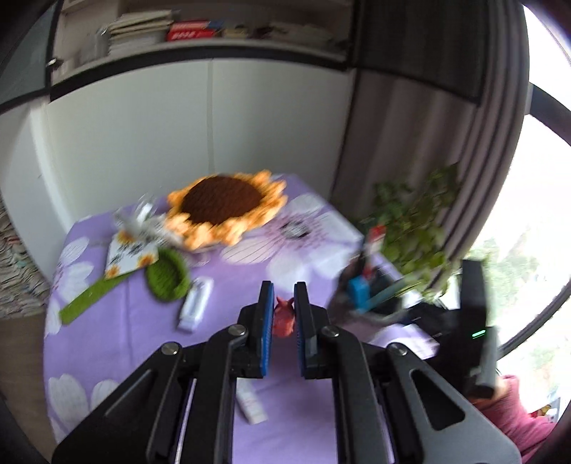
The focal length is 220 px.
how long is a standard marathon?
A standard marathon is about 42.2 km long.
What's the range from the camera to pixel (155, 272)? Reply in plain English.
26.8 cm, roughly.
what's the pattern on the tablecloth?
white flowers
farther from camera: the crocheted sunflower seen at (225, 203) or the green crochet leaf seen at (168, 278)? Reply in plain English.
My answer is the crocheted sunflower.
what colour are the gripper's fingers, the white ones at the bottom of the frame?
black
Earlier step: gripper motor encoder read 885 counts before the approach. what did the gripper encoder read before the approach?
It read 885 counts before the approach.
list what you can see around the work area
A sunflower with green leaf-like pieces, some small white items, a dark holder with things in it, a leafy plant, a curtain and a black gripper.
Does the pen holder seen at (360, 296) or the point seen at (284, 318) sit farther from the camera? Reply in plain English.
The farther one is the pen holder.
